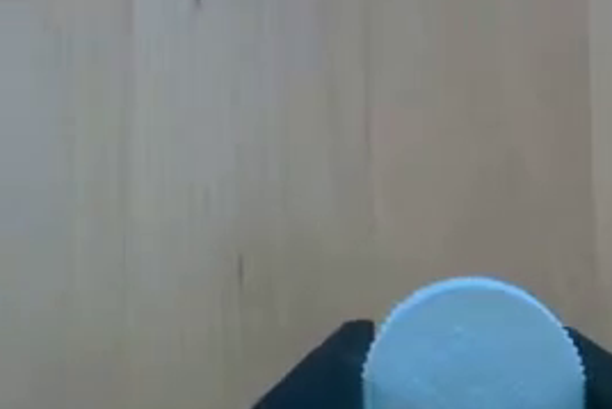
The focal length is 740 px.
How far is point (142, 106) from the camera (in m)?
0.145
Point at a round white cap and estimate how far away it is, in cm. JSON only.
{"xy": [473, 364], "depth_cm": 8.5}
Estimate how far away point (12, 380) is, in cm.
13.7
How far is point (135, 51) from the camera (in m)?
0.146
